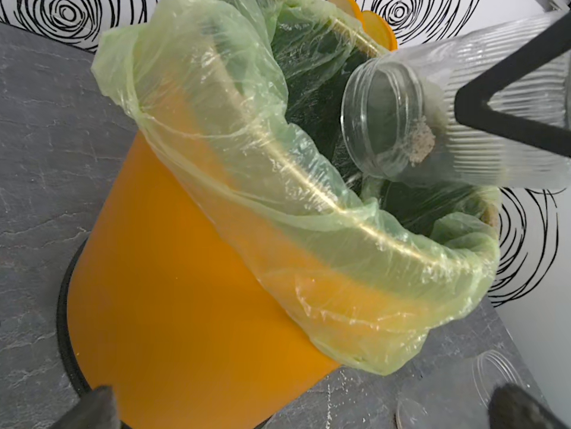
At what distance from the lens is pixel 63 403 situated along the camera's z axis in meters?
0.311

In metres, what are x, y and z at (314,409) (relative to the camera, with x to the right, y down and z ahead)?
(0.030, 0.180, 0.420)

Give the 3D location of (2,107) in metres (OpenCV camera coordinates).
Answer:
(-0.288, -0.104, 0.411)

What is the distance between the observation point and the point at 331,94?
348 millimetres

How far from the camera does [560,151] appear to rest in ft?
0.491

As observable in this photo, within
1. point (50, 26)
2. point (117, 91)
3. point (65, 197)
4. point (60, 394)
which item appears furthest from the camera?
point (50, 26)

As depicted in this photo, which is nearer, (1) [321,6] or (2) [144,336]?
(2) [144,336]

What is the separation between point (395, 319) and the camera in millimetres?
184

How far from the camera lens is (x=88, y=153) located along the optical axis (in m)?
0.439

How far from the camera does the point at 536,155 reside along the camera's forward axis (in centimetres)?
17.8

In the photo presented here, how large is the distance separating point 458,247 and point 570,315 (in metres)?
0.629

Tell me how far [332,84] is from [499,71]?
19.0cm

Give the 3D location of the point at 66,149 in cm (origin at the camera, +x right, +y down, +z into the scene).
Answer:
(-22.9, -6.7, 42.6)

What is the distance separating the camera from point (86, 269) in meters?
0.303

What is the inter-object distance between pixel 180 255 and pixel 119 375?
12.4 centimetres

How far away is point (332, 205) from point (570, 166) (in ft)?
0.373

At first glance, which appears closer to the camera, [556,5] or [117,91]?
[117,91]

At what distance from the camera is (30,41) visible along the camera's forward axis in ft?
1.569

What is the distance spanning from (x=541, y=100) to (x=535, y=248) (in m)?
0.697

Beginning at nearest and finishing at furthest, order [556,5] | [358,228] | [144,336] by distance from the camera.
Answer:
[358,228]
[144,336]
[556,5]

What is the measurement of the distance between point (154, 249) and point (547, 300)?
75.4cm

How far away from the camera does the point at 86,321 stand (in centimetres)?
30.1

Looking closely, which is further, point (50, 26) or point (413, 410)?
point (50, 26)
